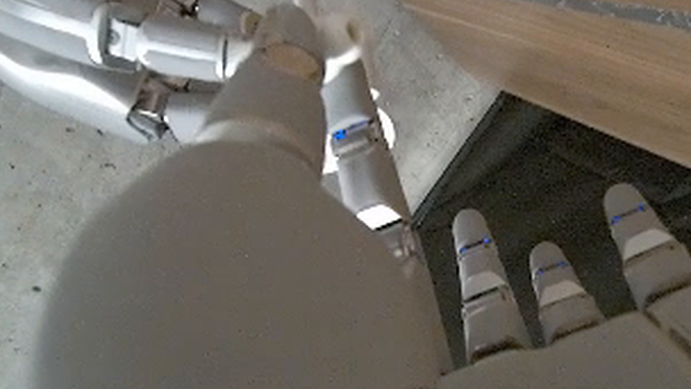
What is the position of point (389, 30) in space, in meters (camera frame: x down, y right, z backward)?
(-0.230, 0.075, -0.800)

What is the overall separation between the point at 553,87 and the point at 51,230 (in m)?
0.650

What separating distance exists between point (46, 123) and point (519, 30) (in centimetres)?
54.9

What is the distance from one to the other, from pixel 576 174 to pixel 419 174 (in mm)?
297

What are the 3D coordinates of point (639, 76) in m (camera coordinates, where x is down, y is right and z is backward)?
(-0.100, 0.270, -0.431)

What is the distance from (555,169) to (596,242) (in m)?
0.133

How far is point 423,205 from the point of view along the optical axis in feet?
2.895

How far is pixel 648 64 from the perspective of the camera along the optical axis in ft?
1.322

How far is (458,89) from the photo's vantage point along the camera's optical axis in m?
0.882

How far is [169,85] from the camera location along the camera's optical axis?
266mm

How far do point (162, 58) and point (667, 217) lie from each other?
0.545 m

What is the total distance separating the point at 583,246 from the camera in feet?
1.960

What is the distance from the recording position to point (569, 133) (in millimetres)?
693

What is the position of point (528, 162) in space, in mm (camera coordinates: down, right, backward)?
(-44, 278, -731)

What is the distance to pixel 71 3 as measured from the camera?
0.672ft

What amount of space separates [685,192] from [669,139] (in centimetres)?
7.2

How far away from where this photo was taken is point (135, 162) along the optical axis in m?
0.715

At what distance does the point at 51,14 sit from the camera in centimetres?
20.5
